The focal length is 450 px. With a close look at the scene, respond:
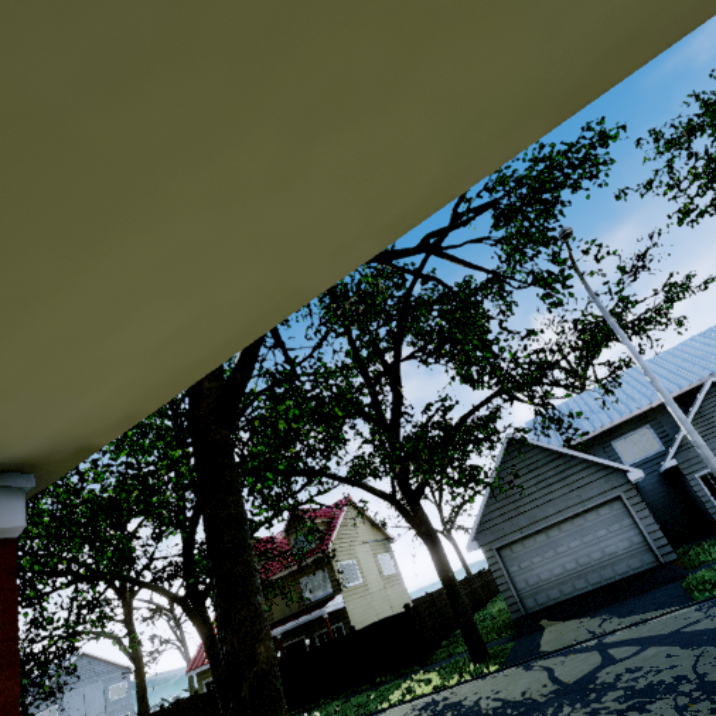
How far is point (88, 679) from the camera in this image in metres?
46.6

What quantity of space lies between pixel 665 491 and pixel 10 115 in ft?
86.8

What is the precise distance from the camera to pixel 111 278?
97cm

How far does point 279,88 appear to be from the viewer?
0.77 metres

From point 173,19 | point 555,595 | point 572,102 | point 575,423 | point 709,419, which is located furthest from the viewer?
point 575,423

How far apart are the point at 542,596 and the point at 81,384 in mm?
18416

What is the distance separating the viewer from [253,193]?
2.99 feet

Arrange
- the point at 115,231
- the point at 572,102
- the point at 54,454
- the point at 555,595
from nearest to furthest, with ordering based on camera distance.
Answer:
1. the point at 115,231
2. the point at 572,102
3. the point at 54,454
4. the point at 555,595

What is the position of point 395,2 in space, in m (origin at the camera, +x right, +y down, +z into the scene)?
(0.06, -0.54, 0.72)

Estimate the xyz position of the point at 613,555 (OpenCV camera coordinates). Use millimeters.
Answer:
(8963, 6924, 14940)

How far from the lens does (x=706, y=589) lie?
1082cm

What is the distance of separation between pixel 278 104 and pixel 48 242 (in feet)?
1.57

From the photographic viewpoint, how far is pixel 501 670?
1180cm

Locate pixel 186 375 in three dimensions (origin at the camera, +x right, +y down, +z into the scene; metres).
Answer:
(-0.49, 0.06, 1.34)

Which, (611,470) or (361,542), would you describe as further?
(361,542)

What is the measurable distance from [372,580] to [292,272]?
100ft

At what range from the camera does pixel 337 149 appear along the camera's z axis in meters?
0.89

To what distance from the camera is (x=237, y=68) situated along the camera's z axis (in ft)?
2.38

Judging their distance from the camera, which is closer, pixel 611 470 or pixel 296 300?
pixel 296 300

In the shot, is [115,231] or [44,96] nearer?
[44,96]

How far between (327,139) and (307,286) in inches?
15.7

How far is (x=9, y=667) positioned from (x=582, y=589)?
18.1 meters

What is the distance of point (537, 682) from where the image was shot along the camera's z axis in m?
9.41
